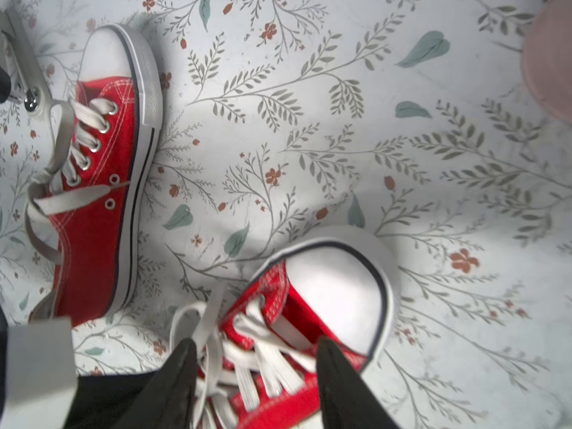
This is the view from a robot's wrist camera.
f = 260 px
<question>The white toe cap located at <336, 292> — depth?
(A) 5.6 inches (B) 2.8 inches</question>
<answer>(A) 5.6 inches</answer>
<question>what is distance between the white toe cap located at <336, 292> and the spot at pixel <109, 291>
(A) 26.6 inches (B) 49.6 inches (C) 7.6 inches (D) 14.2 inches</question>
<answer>(C) 7.6 inches</answer>
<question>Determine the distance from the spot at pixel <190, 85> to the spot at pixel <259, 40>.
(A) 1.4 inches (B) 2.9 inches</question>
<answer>(B) 2.9 inches</answer>
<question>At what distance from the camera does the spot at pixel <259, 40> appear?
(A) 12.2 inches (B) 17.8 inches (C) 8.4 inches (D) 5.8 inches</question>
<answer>(C) 8.4 inches</answer>
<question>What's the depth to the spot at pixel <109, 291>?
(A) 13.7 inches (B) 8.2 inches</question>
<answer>(B) 8.2 inches</answer>
